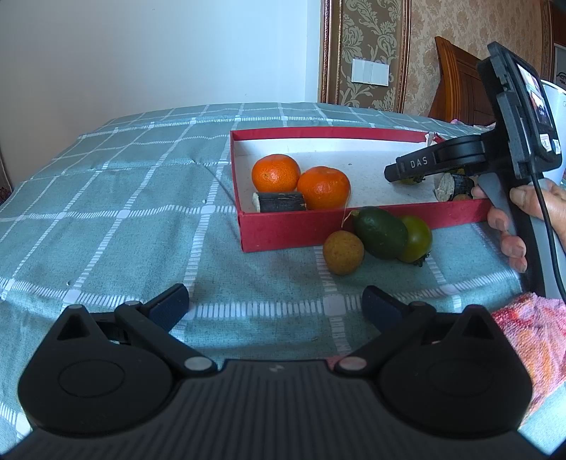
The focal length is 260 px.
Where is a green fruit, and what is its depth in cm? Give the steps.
Location: (384, 235)
Opposite edges: (366, 250), (389, 212)
Apparent size = √((389 − 366)² + (250 − 212)²) = 44 px
Physical size ≈ 2.9 cm
Depth = focal length × physical size ÷ apparent size = 260 × 2.9 ÷ 44 = 17.1 cm
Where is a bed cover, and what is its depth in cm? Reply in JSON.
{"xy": [132, 213], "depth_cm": 22.6}
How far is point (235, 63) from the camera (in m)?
0.74
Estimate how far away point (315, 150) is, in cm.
33.7
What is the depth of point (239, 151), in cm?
31.9
